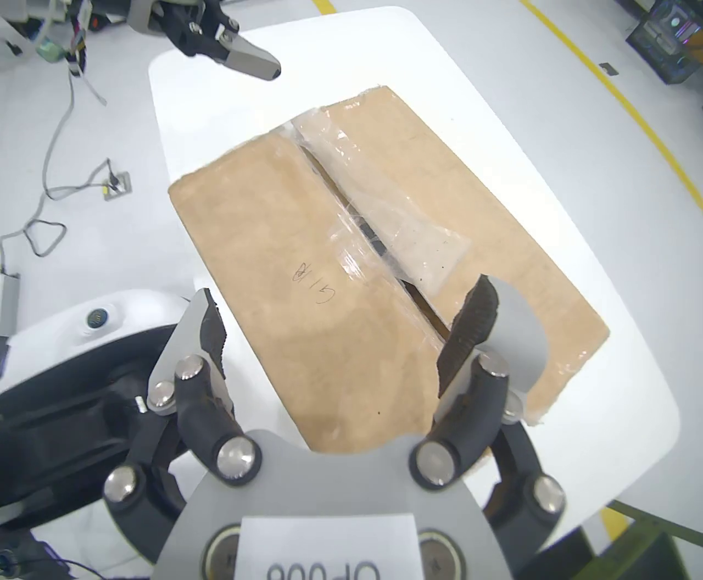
[request] Camera distance of the spot at [585, 393]? A rough figure will do.
[reply] approx. 335 mm
[request] what is distance of the spot at [424, 195] to the camera
A rough figure will do.
[reply] approx. 230 mm
[request] What's the distance to the spot at [264, 440] from the camera position? A rough figure will do.
[reply] approx. 61 mm
[request] Depth reading at the spot at [151, 362]? A rough figure will do.
[reply] approx. 650 mm
[request] Find the distance between the spot at [588, 105] and the camera. A rough figure will do.
[reply] approx. 1365 mm
